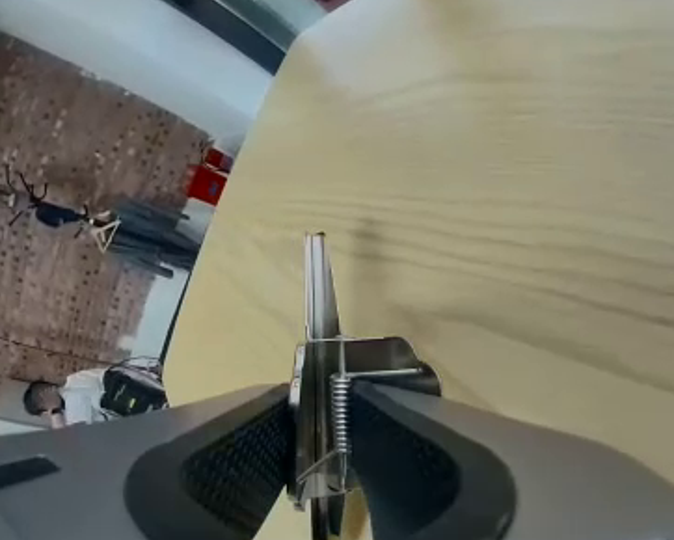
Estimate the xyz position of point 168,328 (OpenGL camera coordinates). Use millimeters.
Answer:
(-1599, -586, -2433)

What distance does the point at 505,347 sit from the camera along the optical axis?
110mm

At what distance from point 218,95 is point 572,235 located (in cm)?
148.0

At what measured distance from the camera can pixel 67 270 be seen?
178.2 cm

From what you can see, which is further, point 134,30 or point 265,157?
point 134,30

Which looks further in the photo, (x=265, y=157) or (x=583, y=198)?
(x=265, y=157)

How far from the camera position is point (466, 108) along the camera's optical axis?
0.145 meters

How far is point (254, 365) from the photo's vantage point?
234 millimetres

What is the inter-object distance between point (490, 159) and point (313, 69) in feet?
0.918

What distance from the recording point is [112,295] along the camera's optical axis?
208.2cm

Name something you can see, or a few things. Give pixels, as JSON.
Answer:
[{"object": "table", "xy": [622, 142]}, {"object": "metal spring clip", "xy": [347, 369]}, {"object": "clipboard", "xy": [319, 298]}]

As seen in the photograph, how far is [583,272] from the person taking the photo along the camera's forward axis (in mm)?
93

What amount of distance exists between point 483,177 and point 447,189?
20 millimetres

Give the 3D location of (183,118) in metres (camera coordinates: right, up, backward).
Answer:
(-1.265, 1.234, -1.932)

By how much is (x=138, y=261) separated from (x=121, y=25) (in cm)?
172.8

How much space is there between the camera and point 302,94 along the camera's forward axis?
11.87 inches

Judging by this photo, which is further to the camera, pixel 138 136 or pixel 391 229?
pixel 138 136

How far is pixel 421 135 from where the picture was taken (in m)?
0.166
